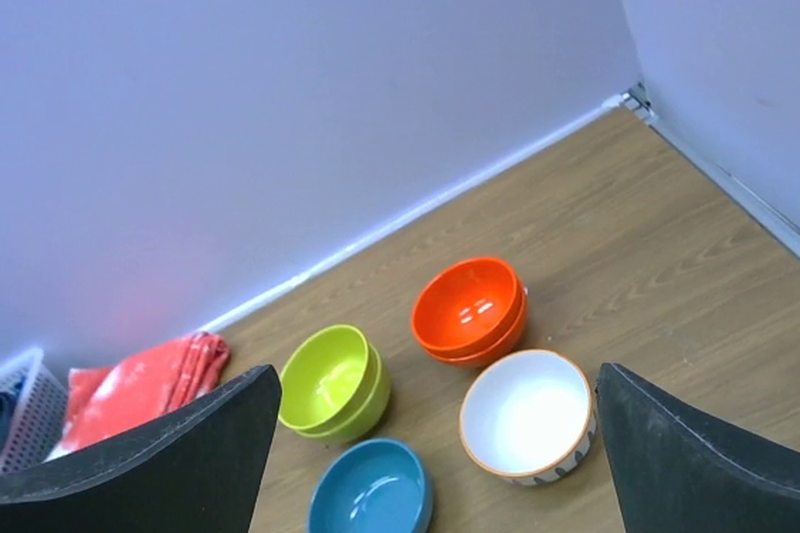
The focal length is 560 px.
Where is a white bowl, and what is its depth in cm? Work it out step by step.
Pixel: (528, 423)
Edges: (527, 350), (527, 484)
Size in pixels = 484 - 350 = 134 px
Physical size ≈ 11.3 cm
Depth = focal length * physical size / size in pixels = 560 * 11.3 / 134 = 47.2 cm
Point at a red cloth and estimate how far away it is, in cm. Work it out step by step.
Pixel: (115, 399)
Edges: (67, 413), (228, 348)
Size in pixels = sqrt((228 - 67)^2 + (413 - 348)^2) = 174 px
Physical size ≈ 24.9 cm
Depth = focal length * physical size / size in pixels = 560 * 24.9 / 174 = 80.1 cm
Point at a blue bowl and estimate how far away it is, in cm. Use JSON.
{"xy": [370, 509], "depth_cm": 49.9}
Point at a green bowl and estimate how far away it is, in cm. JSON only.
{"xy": [326, 377], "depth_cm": 58.3}
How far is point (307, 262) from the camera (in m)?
0.822
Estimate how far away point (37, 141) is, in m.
0.629
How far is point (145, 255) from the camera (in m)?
0.757
